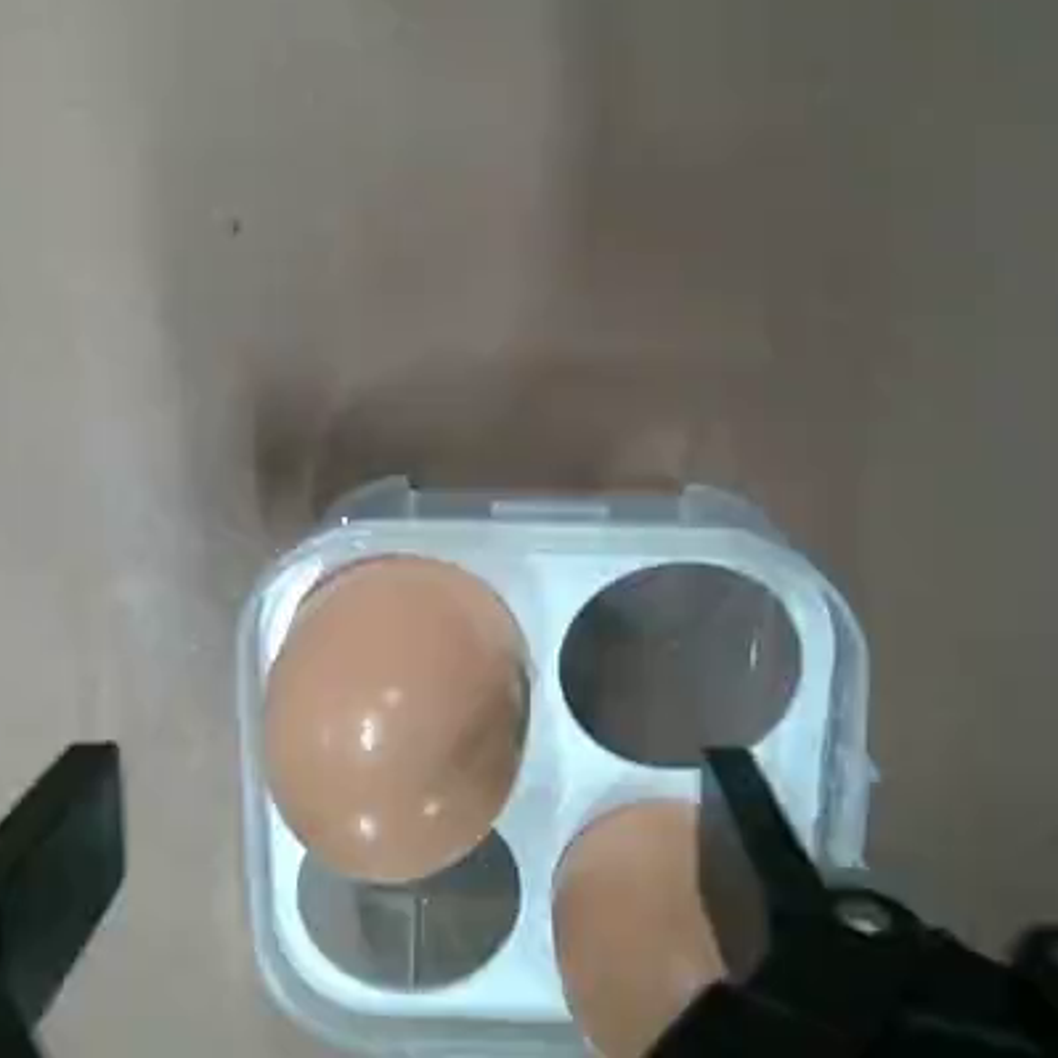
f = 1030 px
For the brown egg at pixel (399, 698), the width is 3.9 centimeters.
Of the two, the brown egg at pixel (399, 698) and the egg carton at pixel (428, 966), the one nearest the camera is the brown egg.
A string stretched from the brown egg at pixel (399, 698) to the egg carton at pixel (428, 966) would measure 7.5 centimeters.
